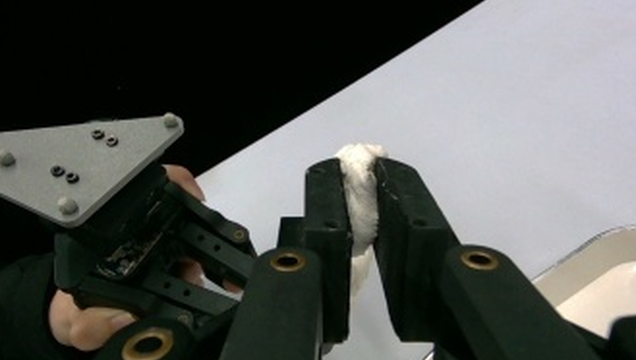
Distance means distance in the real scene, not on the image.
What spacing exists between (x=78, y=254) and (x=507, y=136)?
283 mm

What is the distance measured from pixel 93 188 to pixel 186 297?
2.48 inches

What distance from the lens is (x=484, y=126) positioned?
328 mm

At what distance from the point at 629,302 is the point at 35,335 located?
1.003 ft

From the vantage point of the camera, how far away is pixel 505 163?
0.29m

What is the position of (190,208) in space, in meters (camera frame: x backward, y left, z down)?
(-0.212, 0.064, 0.014)

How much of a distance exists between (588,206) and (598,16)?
0.23 meters

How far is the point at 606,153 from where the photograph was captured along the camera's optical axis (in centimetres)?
25.7

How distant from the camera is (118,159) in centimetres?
17.4

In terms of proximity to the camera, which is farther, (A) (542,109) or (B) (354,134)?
(B) (354,134)

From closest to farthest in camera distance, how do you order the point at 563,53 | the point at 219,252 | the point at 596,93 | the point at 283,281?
the point at 283,281, the point at 219,252, the point at 596,93, the point at 563,53

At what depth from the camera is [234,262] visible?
203 millimetres

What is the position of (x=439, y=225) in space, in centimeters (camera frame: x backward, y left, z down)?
(-7.6, -2.2, 0.8)

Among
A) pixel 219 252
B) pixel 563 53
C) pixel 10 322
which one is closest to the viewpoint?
pixel 219 252

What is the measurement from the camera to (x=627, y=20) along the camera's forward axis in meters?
0.34

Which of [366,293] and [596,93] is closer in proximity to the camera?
[366,293]

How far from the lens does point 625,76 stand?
11.66 inches

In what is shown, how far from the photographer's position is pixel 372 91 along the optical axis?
0.46 meters

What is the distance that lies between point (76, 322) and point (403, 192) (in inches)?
7.59

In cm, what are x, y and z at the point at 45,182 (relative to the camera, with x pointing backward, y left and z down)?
(-16.3, 10.6, 0.1)

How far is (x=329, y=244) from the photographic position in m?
0.08

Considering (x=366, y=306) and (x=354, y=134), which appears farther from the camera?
(x=354, y=134)
